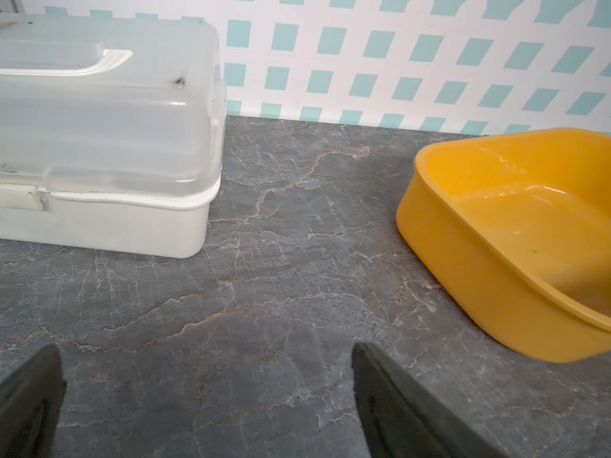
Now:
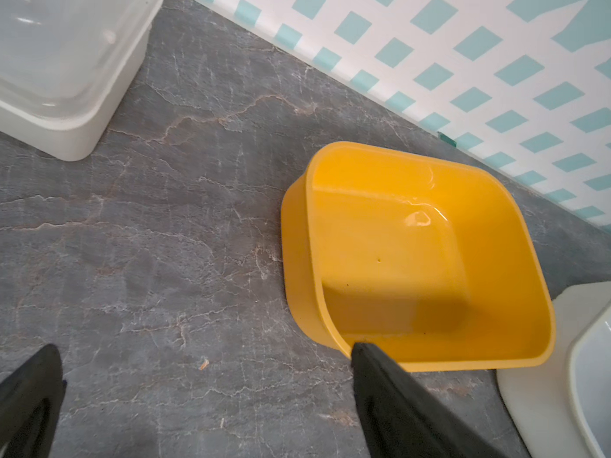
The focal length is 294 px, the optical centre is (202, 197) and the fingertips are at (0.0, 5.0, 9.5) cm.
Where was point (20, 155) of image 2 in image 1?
[141, 268]
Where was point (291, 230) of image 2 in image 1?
[433, 246]
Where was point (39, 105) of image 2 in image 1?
[179, 185]
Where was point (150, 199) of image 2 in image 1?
[274, 268]
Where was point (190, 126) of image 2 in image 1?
[275, 196]
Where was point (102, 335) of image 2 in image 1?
[301, 438]
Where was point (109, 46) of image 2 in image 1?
[214, 131]
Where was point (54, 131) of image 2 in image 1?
[189, 211]
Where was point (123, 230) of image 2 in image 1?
[264, 306]
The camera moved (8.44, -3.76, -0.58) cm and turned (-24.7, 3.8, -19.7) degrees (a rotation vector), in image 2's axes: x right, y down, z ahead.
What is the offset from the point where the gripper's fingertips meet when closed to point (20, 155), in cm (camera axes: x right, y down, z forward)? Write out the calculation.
In image 1: (141, 268)
Lens distortion: small
With the camera's turn undone = (141, 268) rotated by (24.7, -3.8, 19.7) degrees = (121, 113)
Disparity in x = 121 - 20 = 101 px
Pixels from centre = 121 - 202 = -81 px
Depth = (focal length * move right - pixels from centre * move ahead) / disparity = (294 * 8.44 - (-81) * (-0.58)) / 101 = (2481.36 - 46.98) / 101 = 2434.38 / 101 = 24.1 cm
Right of the camera ~ -15.0 cm
Down from the camera ~ -3.2 cm
From the fingertips = (right, down, depth) - fingertips = (-15.0, -3.2, 24.1) - (0.0, 5.0, 9.5) = (-15.0, -8.2, 14.6) cm
Would the fingertips close on that exact spot? no
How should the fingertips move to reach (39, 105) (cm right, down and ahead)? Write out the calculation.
In image 1: (179, 185)
Lens distortion: small
With the camera's turn undone = (179, 185) rotated by (24.7, -3.8, 19.7) degrees = (185, 37)
Disparity in x = 185 - 39 = 146 px
Pixels from centre = 185 - 202 = -17 px
Depth = (focal length * move right - pixels from centre * move ahead) / disparity = (294 * 8.44 - (-17) * (-0.58)) / 146 = (2481.36 - 9.86) / 146 = 2471.5 / 146 = 16.9 cm
Right of the camera ~ -9.4 cm
Down from the camera ~ -4.9 cm
From the fingertips = (right, down, depth) - fingertips = (-9.4, -4.9, 16.9) - (0.0, 5.0, 9.5) = (-9.4, -9.9, 7.4) cm
Would the fingertips close on that exact spot? no
